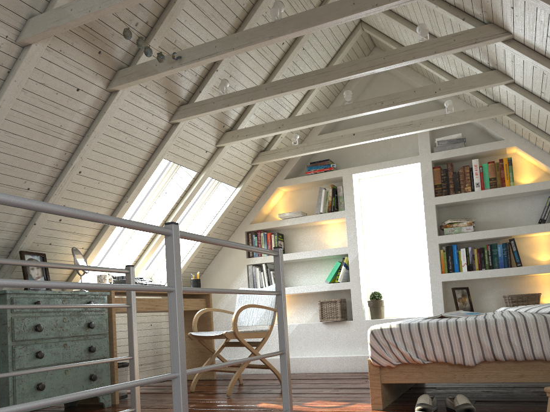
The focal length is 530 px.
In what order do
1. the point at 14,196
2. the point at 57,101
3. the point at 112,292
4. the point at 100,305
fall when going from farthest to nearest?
1. the point at 112,292
2. the point at 57,101
3. the point at 100,305
4. the point at 14,196

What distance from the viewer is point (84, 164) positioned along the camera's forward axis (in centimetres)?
336

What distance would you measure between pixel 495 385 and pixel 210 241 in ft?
8.08

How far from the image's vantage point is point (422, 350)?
261 cm

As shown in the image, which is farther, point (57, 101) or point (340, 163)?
point (340, 163)

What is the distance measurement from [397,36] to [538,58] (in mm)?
1616

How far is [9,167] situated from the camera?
2.98m

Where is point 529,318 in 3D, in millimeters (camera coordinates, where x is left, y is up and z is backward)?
(-1205, -528, -2468)

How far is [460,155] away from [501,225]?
2.23ft

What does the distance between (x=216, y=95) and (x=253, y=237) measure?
1778mm

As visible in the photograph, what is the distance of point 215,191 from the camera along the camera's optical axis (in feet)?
16.1

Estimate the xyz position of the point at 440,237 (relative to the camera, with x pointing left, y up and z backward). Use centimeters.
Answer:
(-139, -26, -449)

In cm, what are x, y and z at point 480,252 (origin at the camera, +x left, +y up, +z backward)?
(-170, -39, -439)

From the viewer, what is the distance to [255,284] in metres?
5.14

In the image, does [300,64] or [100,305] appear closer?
[100,305]

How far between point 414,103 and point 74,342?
8.76 feet

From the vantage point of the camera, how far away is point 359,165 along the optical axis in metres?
5.11

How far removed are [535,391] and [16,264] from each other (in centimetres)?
282

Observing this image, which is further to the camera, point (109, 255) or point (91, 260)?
point (109, 255)

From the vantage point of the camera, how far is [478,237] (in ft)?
14.3

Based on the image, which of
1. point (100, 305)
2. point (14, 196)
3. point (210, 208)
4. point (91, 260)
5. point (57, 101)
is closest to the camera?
point (14, 196)

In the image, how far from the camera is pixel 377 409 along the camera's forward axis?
270 centimetres

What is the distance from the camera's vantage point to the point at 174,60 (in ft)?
9.71
